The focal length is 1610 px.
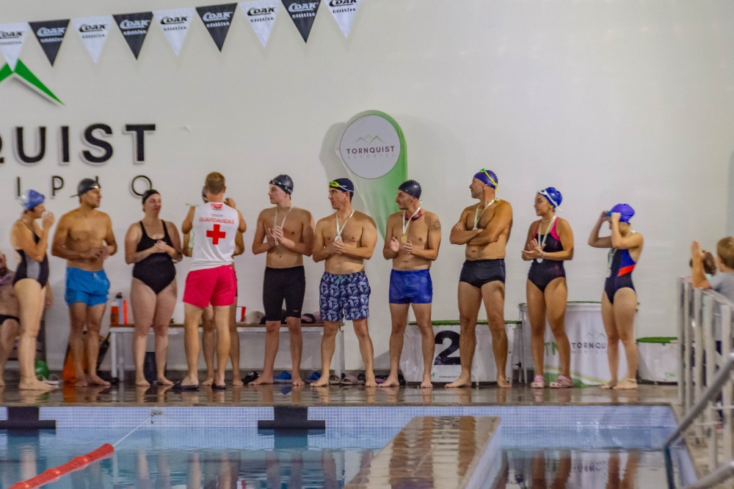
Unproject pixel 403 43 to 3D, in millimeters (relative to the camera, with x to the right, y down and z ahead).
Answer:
(401, -2219, 17750)

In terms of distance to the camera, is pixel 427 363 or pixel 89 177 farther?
pixel 89 177

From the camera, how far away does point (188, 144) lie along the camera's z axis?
1855cm

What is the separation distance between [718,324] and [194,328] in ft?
24.5

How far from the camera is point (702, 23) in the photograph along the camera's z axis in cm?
1666

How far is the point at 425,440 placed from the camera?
375 inches

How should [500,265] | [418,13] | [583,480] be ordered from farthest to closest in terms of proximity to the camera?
[418,13], [500,265], [583,480]

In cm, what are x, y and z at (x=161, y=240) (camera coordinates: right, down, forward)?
(-200, -4, 1562)

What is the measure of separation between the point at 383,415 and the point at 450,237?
2.79m

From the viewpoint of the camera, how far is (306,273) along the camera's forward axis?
18000 millimetres

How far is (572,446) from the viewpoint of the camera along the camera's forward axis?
11102 millimetres

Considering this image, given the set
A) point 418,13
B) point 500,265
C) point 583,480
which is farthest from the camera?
point 418,13

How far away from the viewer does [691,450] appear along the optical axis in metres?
9.09

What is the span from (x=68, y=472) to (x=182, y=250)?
662cm

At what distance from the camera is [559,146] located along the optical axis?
679 inches

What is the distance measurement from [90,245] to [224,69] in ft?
11.3

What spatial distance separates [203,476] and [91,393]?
18.6ft

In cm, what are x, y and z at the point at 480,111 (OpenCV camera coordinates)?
(123, -145, 1752)

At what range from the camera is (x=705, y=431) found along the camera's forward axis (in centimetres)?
956

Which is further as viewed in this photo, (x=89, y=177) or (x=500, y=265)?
(x=89, y=177)

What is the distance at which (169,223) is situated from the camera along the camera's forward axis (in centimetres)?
1609

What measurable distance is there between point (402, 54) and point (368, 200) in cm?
172
